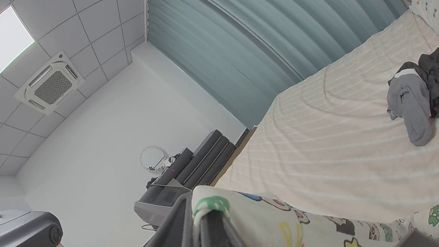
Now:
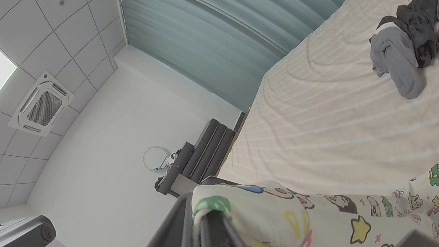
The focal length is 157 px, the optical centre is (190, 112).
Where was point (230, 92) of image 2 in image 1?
[239, 106]
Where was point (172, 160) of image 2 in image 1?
[168, 163]
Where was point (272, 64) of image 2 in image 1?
[286, 87]
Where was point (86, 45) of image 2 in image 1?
[106, 33]
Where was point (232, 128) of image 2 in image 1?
[234, 142]
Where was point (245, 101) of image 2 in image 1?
[253, 118]
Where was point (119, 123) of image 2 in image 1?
[123, 117]
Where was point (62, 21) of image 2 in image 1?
[87, 5]
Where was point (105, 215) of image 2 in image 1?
[91, 205]
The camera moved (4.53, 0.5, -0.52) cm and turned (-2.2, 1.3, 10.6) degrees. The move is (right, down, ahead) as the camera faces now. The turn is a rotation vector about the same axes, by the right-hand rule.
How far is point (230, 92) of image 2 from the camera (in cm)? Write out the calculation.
In image 1: (239, 106)
Lens distortion: small
With the camera's turn undone = (239, 106) rotated by (2.2, -1.3, -10.6) degrees = (233, 91)
Disparity in x = 233 - 230 = 3 px, too small to triangulate
Depth ≈ 279.6 cm
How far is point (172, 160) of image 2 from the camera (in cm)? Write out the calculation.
In image 1: (168, 163)
Lens distortion: small
With the camera's turn undone = (168, 163) rotated by (2.2, -1.3, -10.6) degrees = (174, 160)
Disparity in x = 174 - 172 = 2 px, too small to triangulate
Depth ≈ 272.2 cm
